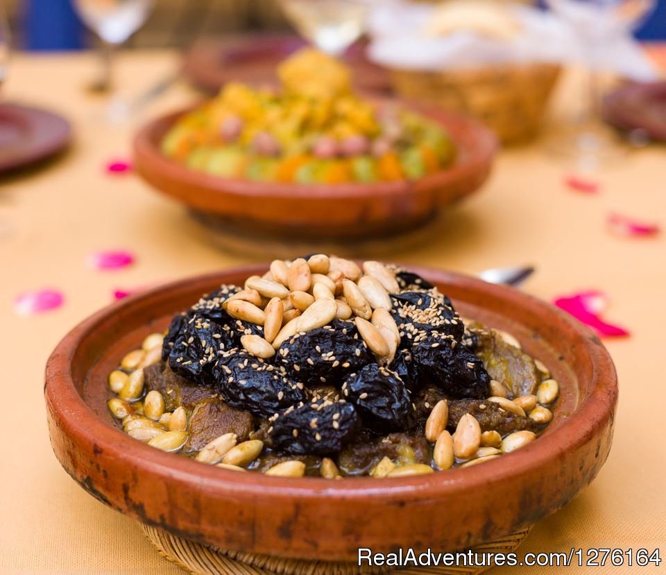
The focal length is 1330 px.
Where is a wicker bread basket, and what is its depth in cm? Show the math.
Location: (487, 95)
Endpoints: (393, 82), (547, 102)
Span in the image = √((547 - 393)² + (102 - 82)²) = 155 px
Physical span ≈ 15.8 cm
Distance from the camera = focal length · physical span / span in the image = 1330 · 15.8 / 155 = 135.6 cm
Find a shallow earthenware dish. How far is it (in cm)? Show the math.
Location: (327, 500)
Endpoints: (53, 446), (610, 442)
Span in the image = √((610 - 53)² + (446 - 442)²) = 557 px
Physical span ≈ 26.6 cm
Distance from the camera = focal length · physical span / span in the image = 1330 · 26.6 / 557 = 63.5 cm
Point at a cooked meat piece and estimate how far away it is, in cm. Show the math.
Location: (488, 417)
Endpoints: (449, 408), (536, 426)
Span in the image = √((536 - 449)² + (426 - 408)²) = 89 px
Physical span ≈ 4.7 cm
Distance from the camera = focal length · physical span / span in the image = 1330 · 4.7 / 89 = 70.2 cm
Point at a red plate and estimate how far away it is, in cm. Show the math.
Location: (266, 62)
Endpoints: (184, 57), (386, 72)
Span in the image = √((386 - 184)² + (72 - 57)²) = 203 px
Physical span ≈ 25.4 cm
Distance from the camera = focal length · physical span / span in the image = 1330 · 25.4 / 203 = 166.4 cm
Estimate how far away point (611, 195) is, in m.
1.258
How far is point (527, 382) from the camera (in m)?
0.744
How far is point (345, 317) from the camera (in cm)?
73.0
